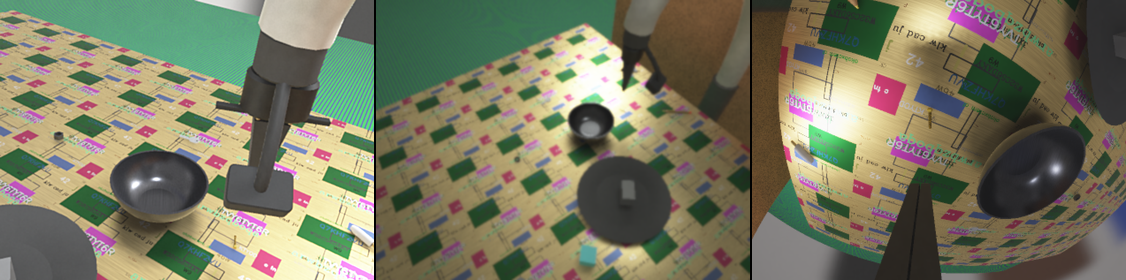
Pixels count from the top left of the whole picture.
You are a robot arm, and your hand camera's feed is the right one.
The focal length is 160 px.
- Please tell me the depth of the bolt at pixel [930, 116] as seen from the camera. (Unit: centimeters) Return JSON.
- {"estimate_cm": 16.0}
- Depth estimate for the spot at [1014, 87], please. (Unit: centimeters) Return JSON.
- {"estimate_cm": 14.8}
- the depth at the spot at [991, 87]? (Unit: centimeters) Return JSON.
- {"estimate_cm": 14.8}
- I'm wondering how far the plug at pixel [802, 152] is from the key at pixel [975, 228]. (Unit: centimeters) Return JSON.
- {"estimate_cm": 33.0}
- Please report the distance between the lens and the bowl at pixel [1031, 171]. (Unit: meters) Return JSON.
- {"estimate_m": 0.205}
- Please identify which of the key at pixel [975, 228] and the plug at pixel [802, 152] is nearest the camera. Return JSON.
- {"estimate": "plug"}
